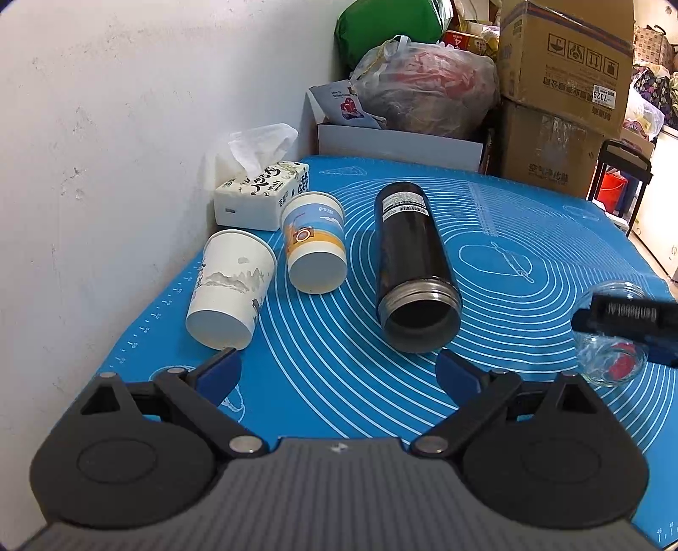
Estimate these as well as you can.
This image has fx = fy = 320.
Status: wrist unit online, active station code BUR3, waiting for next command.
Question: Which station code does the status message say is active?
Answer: BUR3

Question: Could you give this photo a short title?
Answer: Gripper over a cluttered blue mat

Question: Check whether the distance from the camera to the plastic bag at (424, 85) is below 9 inches.
Answer: No.

Question: What distance is the spot at pixel (440, 228) from the camera at?
Answer: 15.6 inches.

Question: Let me know how far beyond the black thermos at (413, 262) the tissue box at (260, 191) sits along the viewing direction.
Answer: 5.0 inches.

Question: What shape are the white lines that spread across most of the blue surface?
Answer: They are concentric rings that get wider as they spread outward.

Question: Camera-to-white wall at (106, 148) range?
Answer: 7.9 inches.

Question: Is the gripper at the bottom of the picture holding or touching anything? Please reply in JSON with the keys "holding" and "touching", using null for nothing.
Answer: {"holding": null, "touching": null}

